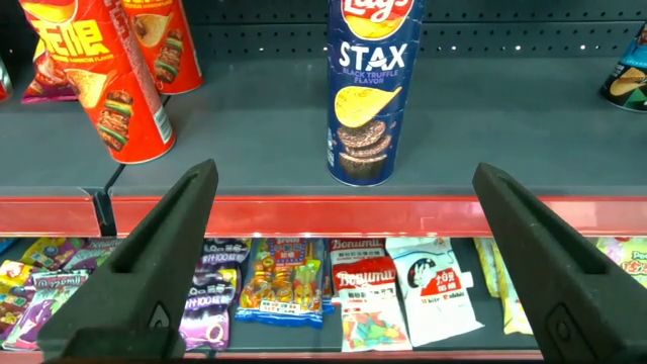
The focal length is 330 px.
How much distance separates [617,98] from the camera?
40.3cm

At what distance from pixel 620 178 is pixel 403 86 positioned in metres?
0.241

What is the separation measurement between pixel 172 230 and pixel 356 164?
8.21 inches

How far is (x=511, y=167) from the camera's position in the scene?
1.053 feet

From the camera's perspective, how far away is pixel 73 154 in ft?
1.145

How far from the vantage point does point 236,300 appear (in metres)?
0.644

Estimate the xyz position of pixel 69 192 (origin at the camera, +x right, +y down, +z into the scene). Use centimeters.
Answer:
(-23.7, 0.3, 31.0)

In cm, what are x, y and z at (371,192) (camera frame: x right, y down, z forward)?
(4.3, 0.3, 29.1)

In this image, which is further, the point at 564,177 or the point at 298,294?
the point at 298,294

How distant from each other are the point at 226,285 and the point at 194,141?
0.393m

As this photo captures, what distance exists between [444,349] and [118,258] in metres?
0.643

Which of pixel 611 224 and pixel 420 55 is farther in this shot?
pixel 420 55

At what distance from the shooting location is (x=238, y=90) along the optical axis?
44.0 cm

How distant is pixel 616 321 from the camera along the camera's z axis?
2.52 inches

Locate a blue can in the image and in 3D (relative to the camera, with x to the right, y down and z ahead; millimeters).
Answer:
(366,91), at (31, -69, 235)

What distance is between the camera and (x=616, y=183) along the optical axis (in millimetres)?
305

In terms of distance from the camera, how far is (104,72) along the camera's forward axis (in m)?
0.273
